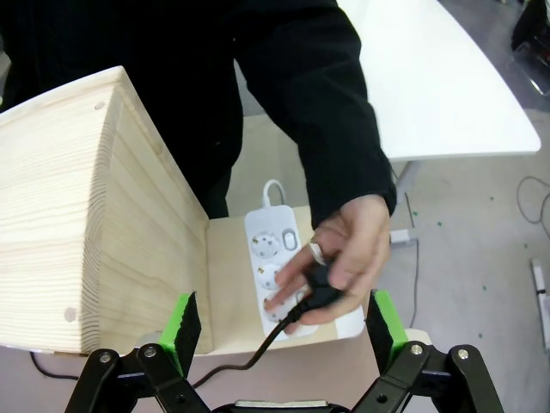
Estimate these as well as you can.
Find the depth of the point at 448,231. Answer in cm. 142.2cm
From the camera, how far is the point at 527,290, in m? 1.254m
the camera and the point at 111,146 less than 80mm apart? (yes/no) No
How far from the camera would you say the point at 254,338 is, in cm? 39.1cm
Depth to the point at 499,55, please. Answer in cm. 207.0cm
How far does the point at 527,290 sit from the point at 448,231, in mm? 607mm
